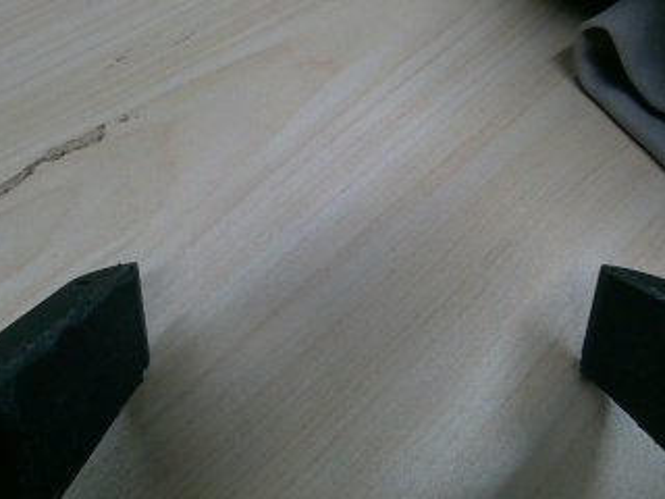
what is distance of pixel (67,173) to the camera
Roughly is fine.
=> 12 cm
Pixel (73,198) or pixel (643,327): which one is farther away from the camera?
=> Pixel (73,198)
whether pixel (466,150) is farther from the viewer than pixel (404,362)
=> Yes
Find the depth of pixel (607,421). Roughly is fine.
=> 10 cm
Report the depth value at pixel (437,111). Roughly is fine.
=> 13 cm
